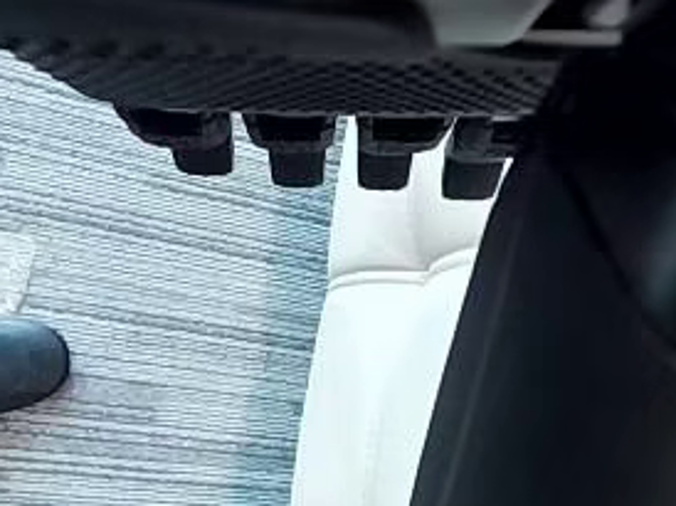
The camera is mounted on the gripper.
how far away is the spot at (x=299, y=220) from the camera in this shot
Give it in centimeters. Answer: 64.6 centimeters.
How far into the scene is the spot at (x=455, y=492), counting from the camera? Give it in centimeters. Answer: 6.4 centimeters.
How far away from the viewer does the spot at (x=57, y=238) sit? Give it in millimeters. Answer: 585 millimeters.
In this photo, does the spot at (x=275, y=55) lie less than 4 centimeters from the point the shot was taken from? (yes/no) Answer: No.
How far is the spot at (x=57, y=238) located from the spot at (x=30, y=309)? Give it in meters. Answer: 0.059 meters.
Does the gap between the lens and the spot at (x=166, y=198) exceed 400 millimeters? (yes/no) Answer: Yes.
